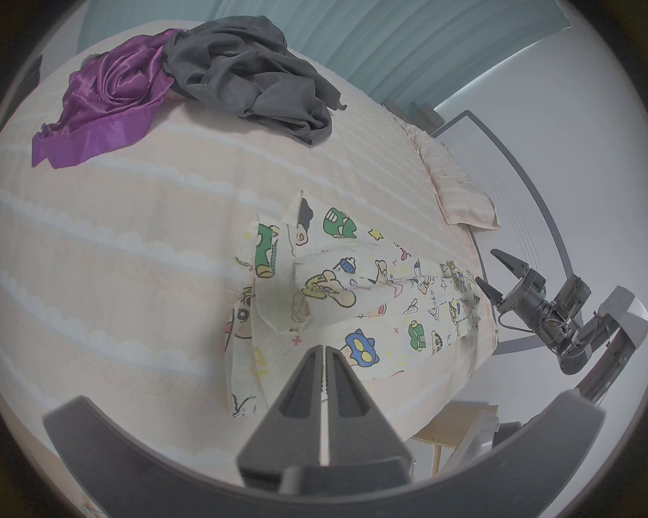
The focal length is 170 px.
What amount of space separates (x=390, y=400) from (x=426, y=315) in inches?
5.60

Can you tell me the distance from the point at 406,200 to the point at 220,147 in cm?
39.5

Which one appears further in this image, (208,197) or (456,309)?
(456,309)

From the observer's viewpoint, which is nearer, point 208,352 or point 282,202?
point 208,352

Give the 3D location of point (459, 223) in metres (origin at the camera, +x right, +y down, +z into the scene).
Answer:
(0.672, -0.177, 0.719)

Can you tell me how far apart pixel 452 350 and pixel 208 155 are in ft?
1.77

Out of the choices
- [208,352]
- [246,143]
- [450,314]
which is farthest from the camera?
[450,314]

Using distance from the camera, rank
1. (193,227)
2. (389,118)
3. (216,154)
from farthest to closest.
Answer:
(389,118) > (216,154) > (193,227)

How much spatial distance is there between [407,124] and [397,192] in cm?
79.4

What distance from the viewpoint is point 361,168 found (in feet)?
1.05

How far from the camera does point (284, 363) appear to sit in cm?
11.9

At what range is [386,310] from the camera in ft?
0.66

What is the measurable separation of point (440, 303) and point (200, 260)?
1.124 feet

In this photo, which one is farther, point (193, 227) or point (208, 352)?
point (193, 227)

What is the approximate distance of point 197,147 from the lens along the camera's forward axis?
5.85 inches

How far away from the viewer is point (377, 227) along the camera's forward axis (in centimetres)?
27.3

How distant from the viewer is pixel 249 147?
0.19 metres

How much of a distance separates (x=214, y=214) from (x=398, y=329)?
0.800ft

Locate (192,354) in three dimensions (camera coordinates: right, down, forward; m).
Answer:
(-0.093, 0.068, 0.097)

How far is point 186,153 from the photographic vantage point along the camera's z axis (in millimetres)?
139

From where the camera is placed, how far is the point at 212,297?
0.391 ft

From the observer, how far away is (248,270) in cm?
14.3

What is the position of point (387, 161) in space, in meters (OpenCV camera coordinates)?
(0.173, -0.266, 0.420)
